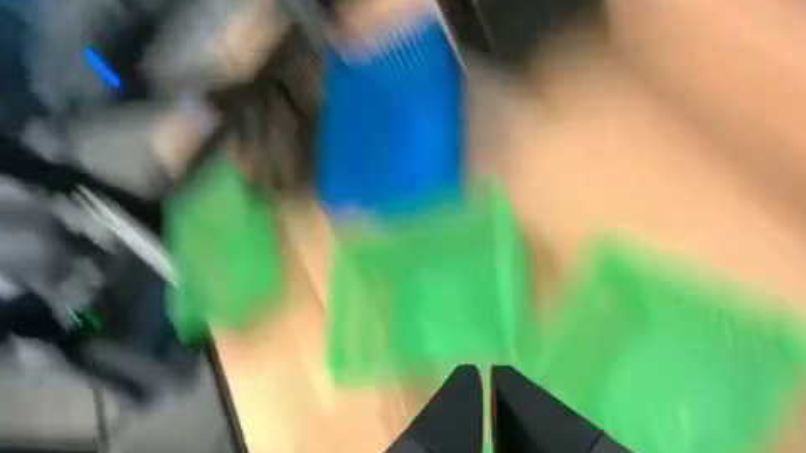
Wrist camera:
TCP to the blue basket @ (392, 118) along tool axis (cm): 42.2
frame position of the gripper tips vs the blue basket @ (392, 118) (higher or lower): lower
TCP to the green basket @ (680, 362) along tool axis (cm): 17.8
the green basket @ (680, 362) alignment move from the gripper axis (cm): right by 12.5, down by 8.9
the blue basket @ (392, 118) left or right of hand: left
